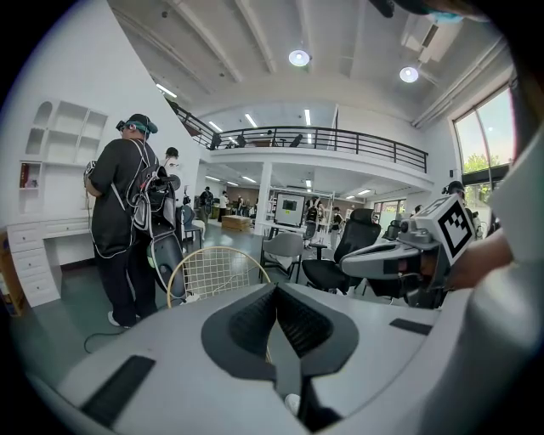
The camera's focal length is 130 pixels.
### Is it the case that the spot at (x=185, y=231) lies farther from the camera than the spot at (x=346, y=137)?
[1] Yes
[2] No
2

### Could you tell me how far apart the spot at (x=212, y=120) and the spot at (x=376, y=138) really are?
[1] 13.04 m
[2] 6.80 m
2

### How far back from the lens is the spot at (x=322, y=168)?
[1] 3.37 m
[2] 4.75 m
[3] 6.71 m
1

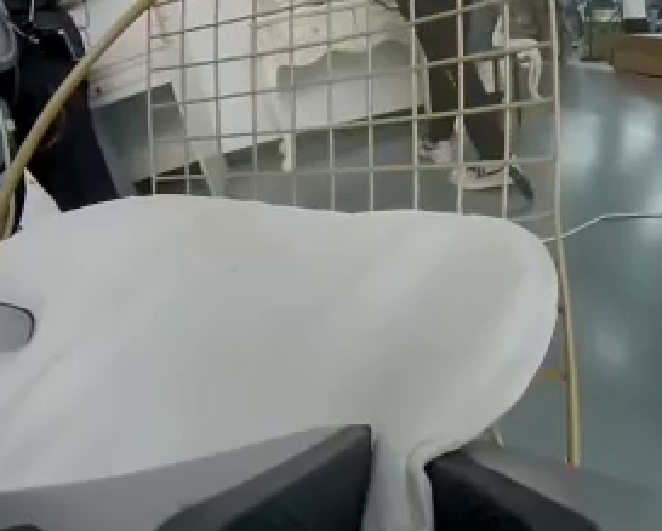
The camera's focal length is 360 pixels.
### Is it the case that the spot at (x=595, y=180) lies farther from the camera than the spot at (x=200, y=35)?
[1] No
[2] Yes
1

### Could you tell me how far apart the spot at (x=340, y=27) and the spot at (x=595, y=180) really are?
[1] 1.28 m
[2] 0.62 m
1

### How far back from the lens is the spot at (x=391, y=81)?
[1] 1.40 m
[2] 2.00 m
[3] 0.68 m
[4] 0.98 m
2

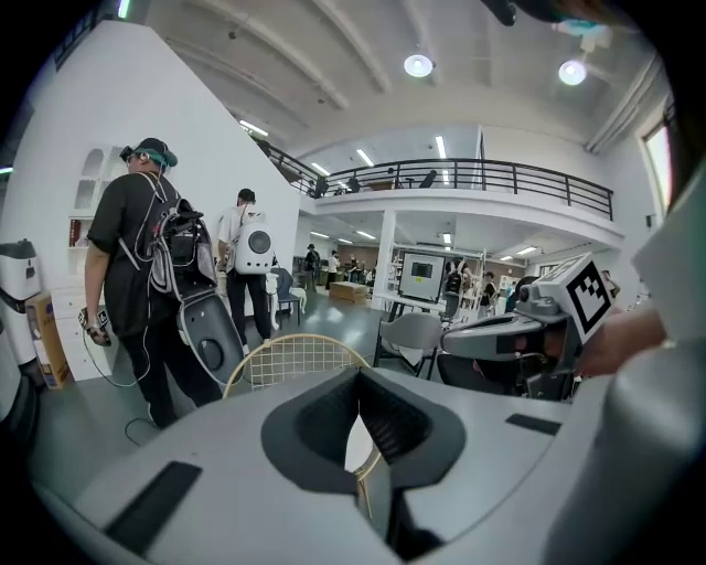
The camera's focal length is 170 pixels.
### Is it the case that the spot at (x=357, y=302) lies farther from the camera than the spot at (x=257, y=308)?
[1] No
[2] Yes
2

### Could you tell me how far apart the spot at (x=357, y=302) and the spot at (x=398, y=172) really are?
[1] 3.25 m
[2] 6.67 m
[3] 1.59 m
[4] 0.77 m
1

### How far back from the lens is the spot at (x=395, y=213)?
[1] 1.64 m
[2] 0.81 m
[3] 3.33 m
3

